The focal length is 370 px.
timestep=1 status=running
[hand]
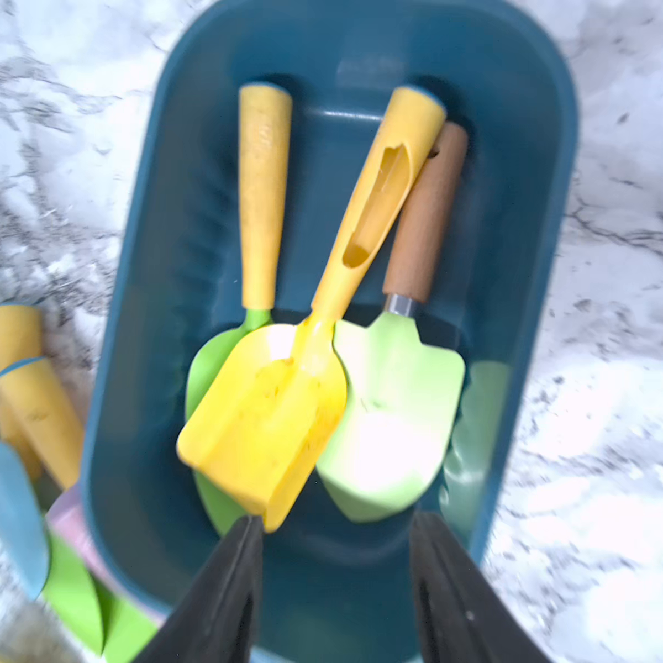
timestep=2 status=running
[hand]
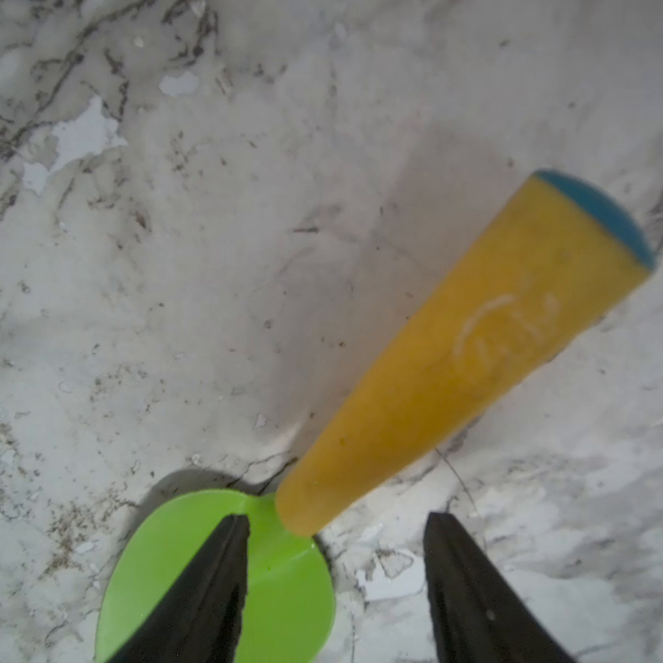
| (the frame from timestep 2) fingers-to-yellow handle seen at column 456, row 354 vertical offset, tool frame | 0.053 metres up. |
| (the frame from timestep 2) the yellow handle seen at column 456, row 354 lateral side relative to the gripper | Right. |
